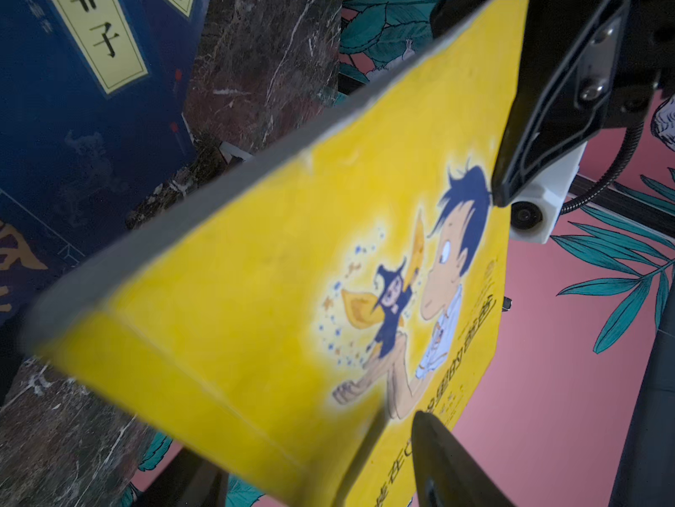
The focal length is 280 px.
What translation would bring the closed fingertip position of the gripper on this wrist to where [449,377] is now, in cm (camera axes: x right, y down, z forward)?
(6.4, 0.5, 5.4)

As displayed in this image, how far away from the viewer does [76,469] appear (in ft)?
1.204

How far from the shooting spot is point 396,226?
0.071 metres

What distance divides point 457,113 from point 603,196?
0.900m

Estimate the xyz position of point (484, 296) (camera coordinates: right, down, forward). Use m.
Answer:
(0.076, 0.021, 0.154)

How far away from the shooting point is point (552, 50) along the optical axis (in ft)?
0.354

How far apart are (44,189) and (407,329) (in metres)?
0.219

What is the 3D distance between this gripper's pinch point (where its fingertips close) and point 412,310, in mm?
48

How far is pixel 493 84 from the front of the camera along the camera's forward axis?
3.74 inches

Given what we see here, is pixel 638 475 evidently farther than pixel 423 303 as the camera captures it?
Yes

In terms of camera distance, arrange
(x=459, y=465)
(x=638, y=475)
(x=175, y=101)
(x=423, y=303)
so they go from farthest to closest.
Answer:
(x=638, y=475)
(x=175, y=101)
(x=423, y=303)
(x=459, y=465)

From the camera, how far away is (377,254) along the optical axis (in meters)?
0.068

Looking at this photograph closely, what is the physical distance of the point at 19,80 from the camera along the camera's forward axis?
0.445 feet

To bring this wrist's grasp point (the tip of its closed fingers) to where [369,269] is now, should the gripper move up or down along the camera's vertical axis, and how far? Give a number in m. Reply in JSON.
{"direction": "up", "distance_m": 0.050}

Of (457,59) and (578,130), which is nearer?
(457,59)

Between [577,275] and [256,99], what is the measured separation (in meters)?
0.806

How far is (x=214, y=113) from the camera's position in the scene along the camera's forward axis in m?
0.350

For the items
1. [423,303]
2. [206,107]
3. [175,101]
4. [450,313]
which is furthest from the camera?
[206,107]

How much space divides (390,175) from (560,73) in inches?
3.65

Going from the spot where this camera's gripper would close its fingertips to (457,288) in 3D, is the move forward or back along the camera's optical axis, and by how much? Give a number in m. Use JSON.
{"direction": "forward", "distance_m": 0.027}

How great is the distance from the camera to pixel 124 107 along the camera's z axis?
0.606ft

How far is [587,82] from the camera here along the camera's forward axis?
12.4cm

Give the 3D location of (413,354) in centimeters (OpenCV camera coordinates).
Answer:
(2.7, 3.4, 10.2)

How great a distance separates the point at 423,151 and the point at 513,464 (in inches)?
32.84

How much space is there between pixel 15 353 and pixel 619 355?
1031 millimetres

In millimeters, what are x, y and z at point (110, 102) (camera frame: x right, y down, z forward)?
(-146, -90, 177)

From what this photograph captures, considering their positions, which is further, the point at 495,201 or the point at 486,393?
the point at 486,393
